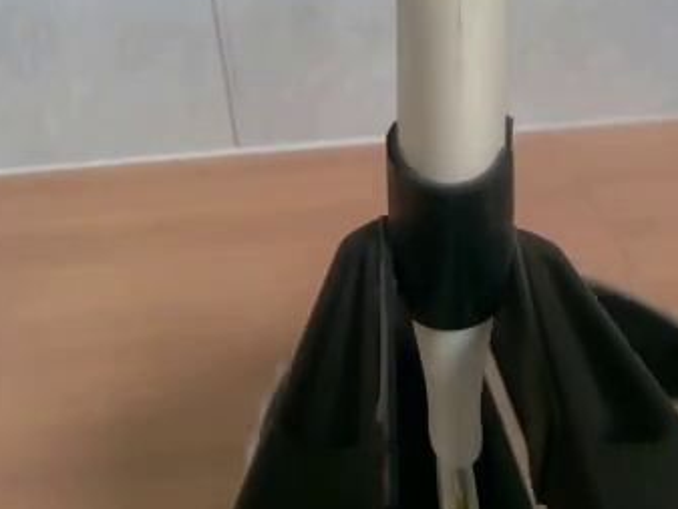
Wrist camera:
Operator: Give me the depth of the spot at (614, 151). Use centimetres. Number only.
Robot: 66.9
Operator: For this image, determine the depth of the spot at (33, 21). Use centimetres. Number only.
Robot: 60.1
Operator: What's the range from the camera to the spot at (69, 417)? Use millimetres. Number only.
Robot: 407
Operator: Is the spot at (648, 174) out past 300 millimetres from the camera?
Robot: Yes
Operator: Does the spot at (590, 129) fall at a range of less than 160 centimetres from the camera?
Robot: Yes
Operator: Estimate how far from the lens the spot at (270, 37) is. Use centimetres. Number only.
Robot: 63.0
